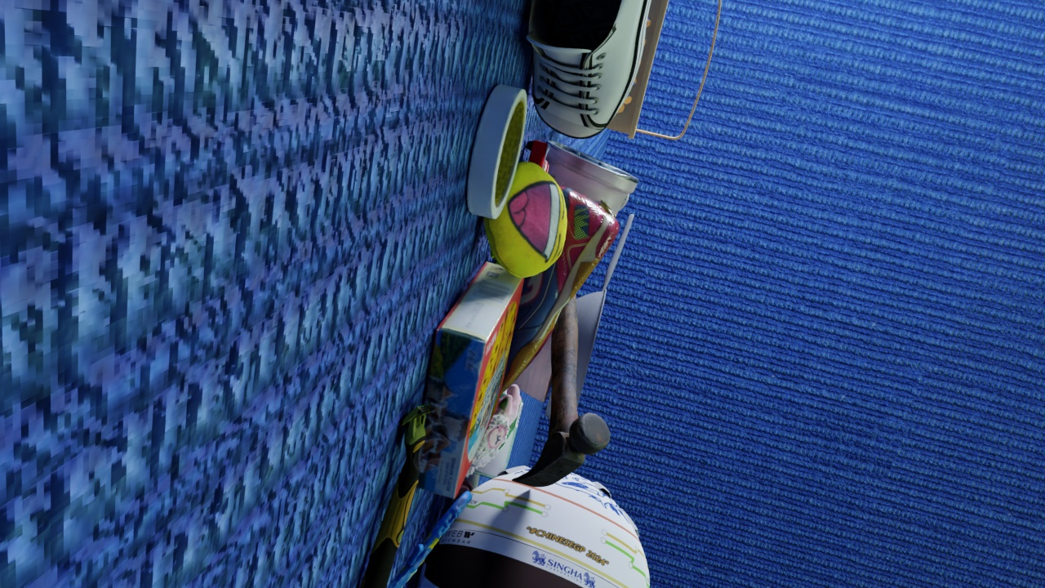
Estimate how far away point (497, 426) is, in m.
0.768
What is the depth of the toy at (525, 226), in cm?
61.7
